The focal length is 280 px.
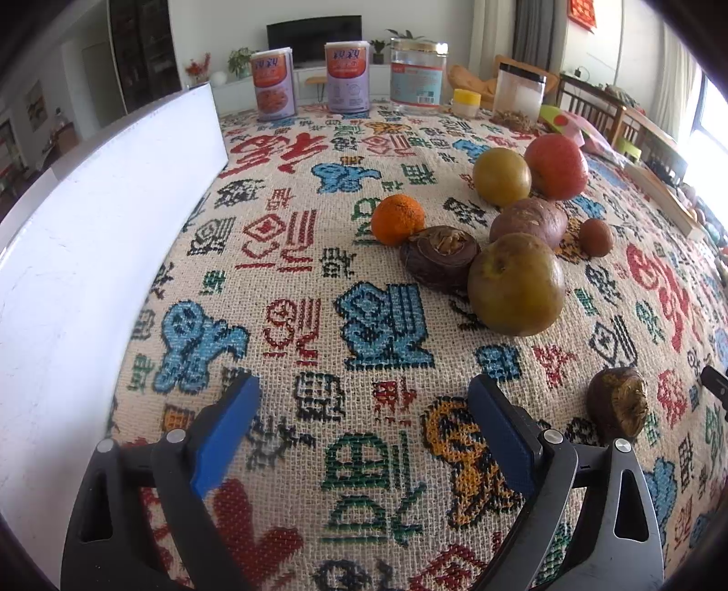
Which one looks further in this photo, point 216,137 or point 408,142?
point 408,142

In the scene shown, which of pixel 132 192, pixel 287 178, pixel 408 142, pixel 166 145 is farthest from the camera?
pixel 408 142

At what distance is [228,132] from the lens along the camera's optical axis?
1.121ft

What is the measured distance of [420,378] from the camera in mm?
118

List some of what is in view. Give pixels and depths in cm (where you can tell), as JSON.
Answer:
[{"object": "jar", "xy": [417, 77], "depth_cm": 30.4}, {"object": "small brown fruit", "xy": [595, 237], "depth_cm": 15.4}, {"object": "white tray wall", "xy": [91, 237]}, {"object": "red apple", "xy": [556, 166], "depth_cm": 17.9}, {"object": "sweet potato", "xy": [529, 222], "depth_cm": 13.1}, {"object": "dark water chestnut", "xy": [439, 258]}]

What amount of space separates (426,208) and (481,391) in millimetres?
142

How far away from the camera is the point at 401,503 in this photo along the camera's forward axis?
86 millimetres

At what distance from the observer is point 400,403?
11.1 cm

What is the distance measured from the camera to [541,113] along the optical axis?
357mm

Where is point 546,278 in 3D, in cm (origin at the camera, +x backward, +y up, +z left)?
(-9.8, 0.9, -7.7)

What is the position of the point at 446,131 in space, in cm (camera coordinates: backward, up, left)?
(-30.7, 22.2, -11.2)

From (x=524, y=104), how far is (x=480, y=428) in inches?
19.43

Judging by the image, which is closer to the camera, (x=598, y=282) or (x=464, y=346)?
(x=464, y=346)

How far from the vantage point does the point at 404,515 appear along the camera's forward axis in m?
0.082

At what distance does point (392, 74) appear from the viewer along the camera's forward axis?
1.055ft

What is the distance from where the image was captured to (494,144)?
290mm

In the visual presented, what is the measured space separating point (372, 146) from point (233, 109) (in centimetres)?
273.3

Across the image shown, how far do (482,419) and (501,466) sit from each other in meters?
0.023
